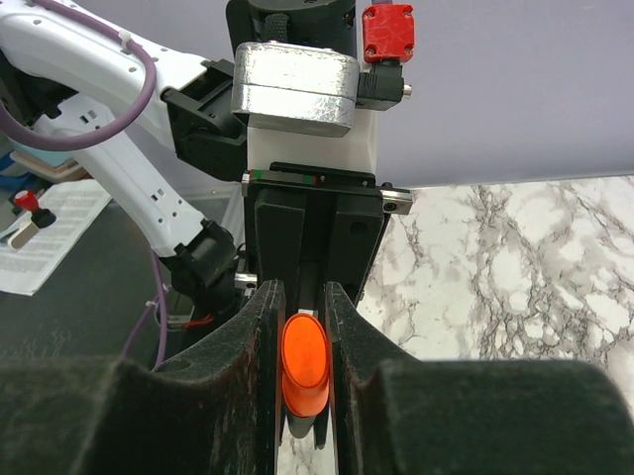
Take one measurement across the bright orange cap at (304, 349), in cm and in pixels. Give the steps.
Physical size: about 3.2 cm
Endpoints: (303, 314), (306, 416)
Size in pixels = sqrt((306 - 303)^2 + (416 - 314)^2) = 102 px
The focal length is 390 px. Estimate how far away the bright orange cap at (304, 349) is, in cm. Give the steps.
Distance from the camera = focal length * physical size / size in pixels = 390 * 3.2 / 102 = 12.2 cm
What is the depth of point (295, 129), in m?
0.143
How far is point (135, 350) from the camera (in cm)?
55.4
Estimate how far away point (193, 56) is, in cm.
29.9
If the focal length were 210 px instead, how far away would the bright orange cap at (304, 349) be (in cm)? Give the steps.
Distance from the camera = focal length * physical size / size in pixels = 210 * 3.2 / 102 = 6.6 cm
